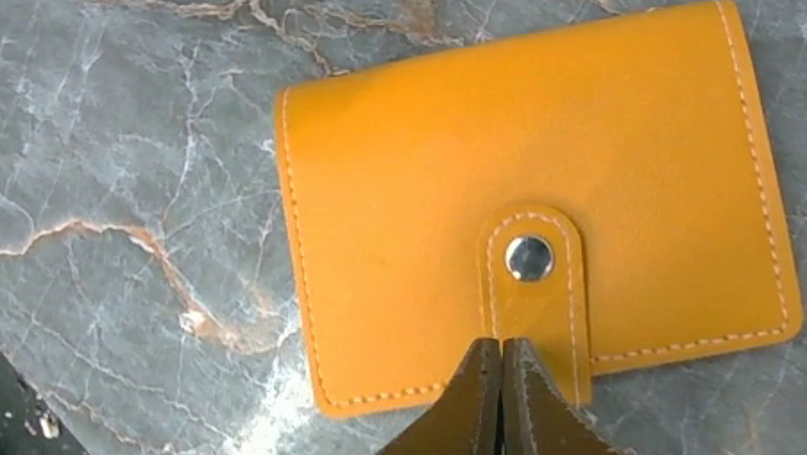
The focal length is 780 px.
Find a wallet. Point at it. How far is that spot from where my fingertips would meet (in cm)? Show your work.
Where the fingertips would meet: at (503, 355), depth ≈ 14.9 cm
Wallet: at (532, 196), depth ≈ 16.5 cm
Ahead = object depth - fingertip depth = 16.5 - 14.9 = 1.6 cm
Right of the fingertips ≈ 0.6 cm
Down from the fingertips ≈ -3.2 cm
Total distance = √(ahead² + right² + down²) = √(1.6² + 0.6² + (-3.2)²) = 3.6 cm
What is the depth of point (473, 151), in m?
0.167
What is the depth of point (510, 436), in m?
0.096
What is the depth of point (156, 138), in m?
0.197
